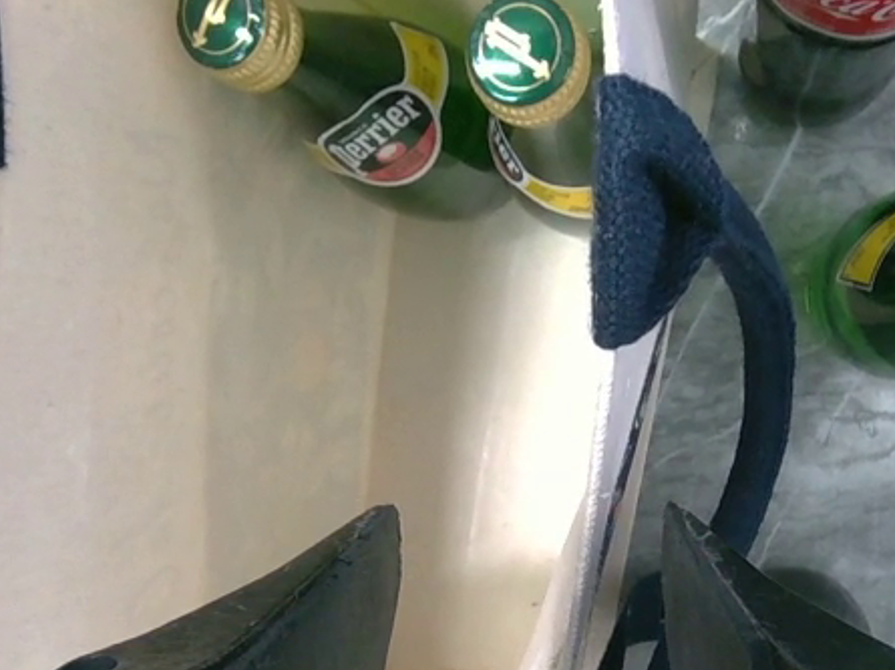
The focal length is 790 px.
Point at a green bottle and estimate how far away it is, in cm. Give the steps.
Location: (393, 117)
Opposite edges: (308, 145), (392, 22)
Apparent size = sqrt((392 - 308)^2 + (145 - 22)^2) = 149 px
Actual size ≈ 4.7 cm
Distance = focal length * actual size / apparent size = 790 * 4.7 / 149 = 24.9 cm
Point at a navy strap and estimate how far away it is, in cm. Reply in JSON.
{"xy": [670, 214], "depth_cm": 11.4}
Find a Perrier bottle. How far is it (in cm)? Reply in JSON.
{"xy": [531, 61], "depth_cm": 17.9}
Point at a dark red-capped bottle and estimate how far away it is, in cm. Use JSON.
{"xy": [841, 13], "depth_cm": 20.7}
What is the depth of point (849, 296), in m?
0.25
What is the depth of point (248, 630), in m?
0.09
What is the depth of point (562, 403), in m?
0.38
